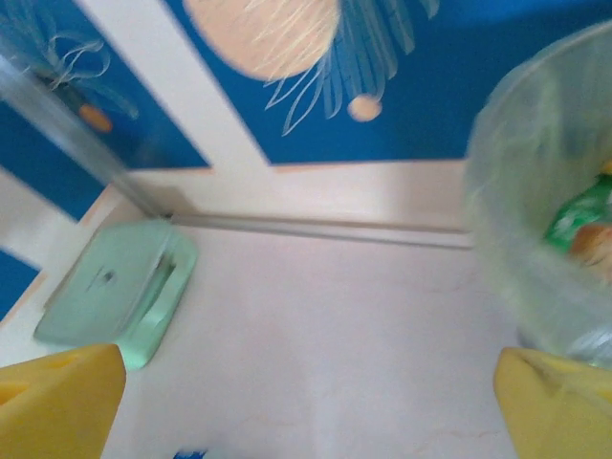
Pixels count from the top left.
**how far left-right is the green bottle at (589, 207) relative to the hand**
right: 24.1 centimetres

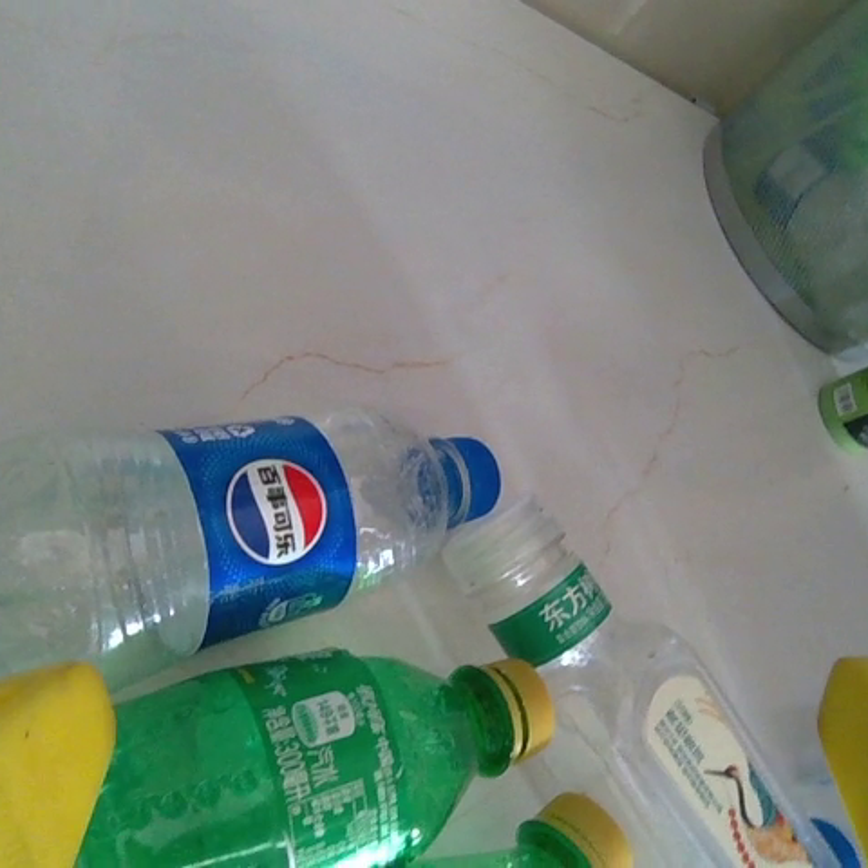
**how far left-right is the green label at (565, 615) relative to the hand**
right: 3.4 centimetres

